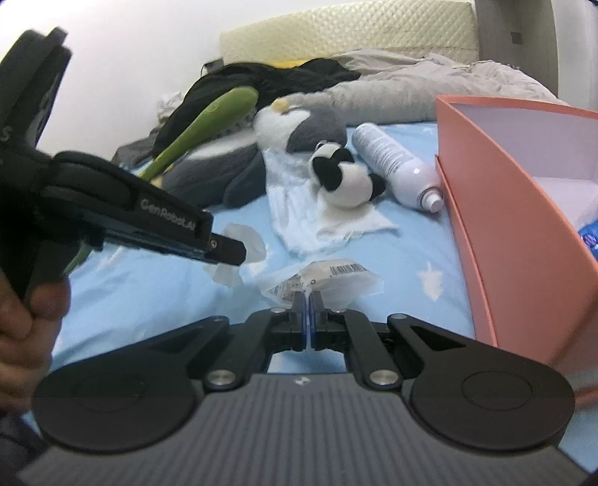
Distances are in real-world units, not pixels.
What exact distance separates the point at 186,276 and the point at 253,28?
196.3 cm

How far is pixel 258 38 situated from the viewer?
1.588 m

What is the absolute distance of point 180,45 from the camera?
1.593 m

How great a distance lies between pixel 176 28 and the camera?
4.928ft

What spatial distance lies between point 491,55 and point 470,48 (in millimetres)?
176

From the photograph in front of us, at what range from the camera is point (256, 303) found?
231 millimetres

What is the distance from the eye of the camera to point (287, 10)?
1492mm

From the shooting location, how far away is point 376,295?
0.217 metres

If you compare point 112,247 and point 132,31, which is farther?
point 132,31

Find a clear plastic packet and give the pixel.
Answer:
(329, 279)

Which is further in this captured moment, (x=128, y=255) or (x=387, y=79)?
(x=387, y=79)

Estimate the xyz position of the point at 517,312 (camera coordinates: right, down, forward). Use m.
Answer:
(0.102, 0.039, 0.099)

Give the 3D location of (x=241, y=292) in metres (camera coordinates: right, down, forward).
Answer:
(-0.058, 0.056, 0.246)

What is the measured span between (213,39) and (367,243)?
219.0 centimetres

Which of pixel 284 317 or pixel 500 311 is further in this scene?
pixel 500 311

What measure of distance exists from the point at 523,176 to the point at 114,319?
356 millimetres

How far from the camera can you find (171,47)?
154.0 cm

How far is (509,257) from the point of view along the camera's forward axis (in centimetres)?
11.5
